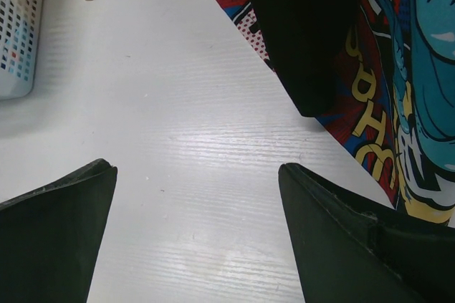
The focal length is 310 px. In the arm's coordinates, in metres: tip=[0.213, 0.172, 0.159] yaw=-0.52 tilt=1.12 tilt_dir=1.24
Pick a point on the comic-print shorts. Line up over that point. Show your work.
Comic-print shorts: pixel (415, 66)
Spot straight below the gripper: (259, 181)
Offset right in the image ≈ 0.096 m
Offset up in the image ≈ 0.039 m
Image right, in the arm's axes = (cos(yaw), sin(yaw)) = (cos(-0.52), sin(-0.52)) = (0.868, -0.497)
Image up, in the arm's axes = (-sin(yaw), cos(yaw)) = (0.497, 0.868)
Move = offset right × image right + offset up × image up = 0.096 × (0.868, -0.497) + 0.039 × (0.497, 0.868) = (0.103, -0.014) m
Goal = tip + move = (0.213, 0.172) + (0.103, -0.014) = (0.316, 0.158) m
Distance to move = √(0.103² + (-0.014)²) = 0.104 m
Lined up to begin with (within 0.02 m)? 0.104 ≥ 0.02, so no
